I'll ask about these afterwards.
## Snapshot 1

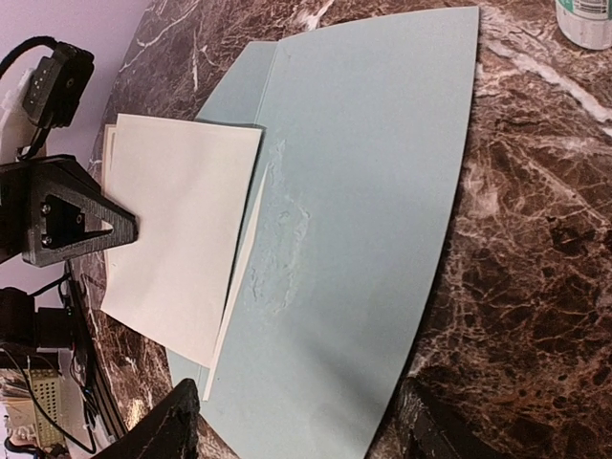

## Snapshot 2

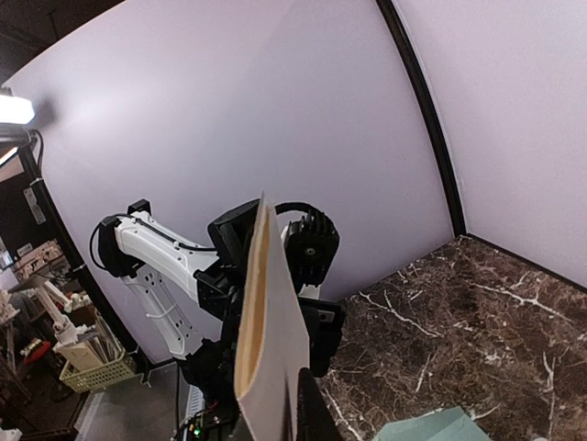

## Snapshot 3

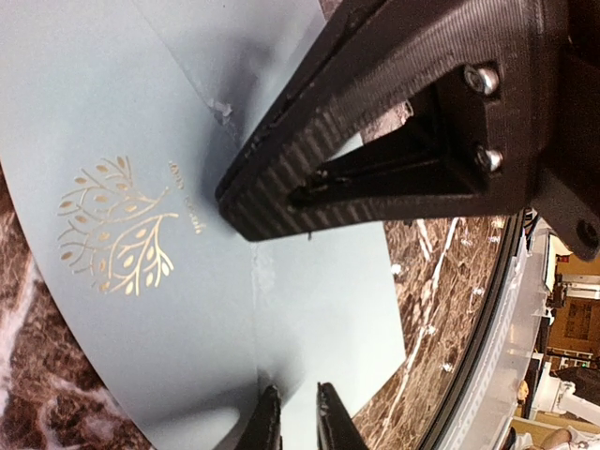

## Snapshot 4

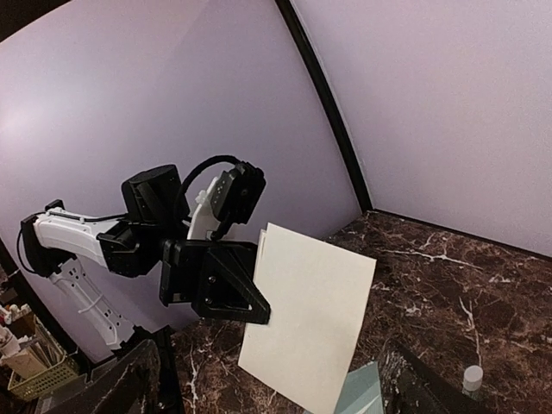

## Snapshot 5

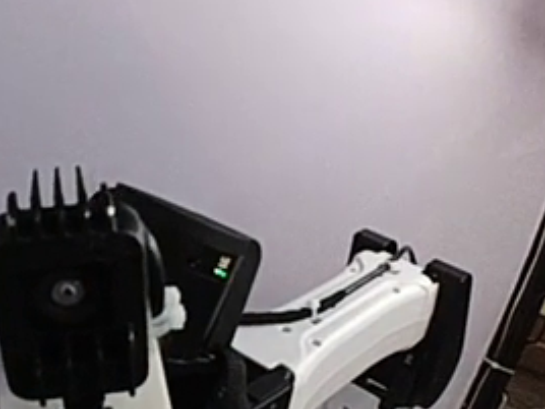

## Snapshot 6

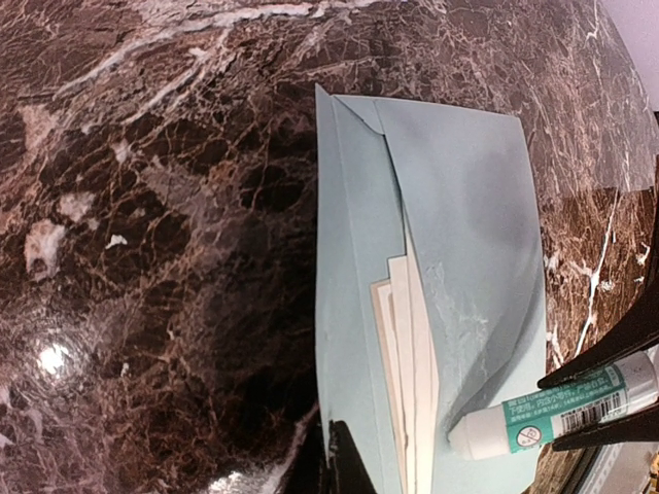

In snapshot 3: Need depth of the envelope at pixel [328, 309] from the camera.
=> Maybe 109 millimeters.
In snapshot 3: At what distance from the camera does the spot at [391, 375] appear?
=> 140 millimeters from the camera.
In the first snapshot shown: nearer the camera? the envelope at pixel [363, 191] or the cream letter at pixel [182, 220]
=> The closer one is the envelope.
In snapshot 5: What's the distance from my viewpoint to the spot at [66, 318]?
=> The depth is 158 millimeters.
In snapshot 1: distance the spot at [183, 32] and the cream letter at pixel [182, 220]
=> ~221 millimeters
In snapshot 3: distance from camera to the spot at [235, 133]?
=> The camera is 84 millimeters from the spot at [235, 133].
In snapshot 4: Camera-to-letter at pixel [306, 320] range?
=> It's about 188 millimeters away.
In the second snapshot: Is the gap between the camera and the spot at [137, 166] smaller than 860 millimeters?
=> Yes.
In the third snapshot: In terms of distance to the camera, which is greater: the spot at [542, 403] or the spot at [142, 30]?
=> The farther one is the spot at [542, 403].
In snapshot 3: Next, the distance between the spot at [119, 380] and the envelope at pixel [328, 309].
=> Around 71 millimeters.
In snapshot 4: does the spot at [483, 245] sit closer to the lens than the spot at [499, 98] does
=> No.
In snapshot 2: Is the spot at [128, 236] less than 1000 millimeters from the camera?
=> Yes.
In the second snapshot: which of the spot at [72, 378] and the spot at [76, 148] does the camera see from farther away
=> The spot at [72, 378], by depth.
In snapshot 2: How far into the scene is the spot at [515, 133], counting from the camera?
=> The spot at [515, 133] sits about 504 millimeters away.
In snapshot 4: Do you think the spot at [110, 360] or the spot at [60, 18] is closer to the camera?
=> Pretty sure it's the spot at [60, 18].
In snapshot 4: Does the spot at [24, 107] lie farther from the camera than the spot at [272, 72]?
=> No.
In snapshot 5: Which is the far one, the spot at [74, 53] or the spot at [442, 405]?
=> I'd go with the spot at [442, 405].
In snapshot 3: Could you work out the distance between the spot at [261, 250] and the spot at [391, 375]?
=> That's roughly 100 millimeters.
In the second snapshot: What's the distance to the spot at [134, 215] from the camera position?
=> Around 466 millimeters.
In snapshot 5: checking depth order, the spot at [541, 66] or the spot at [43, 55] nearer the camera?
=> The spot at [43, 55] sits closer.
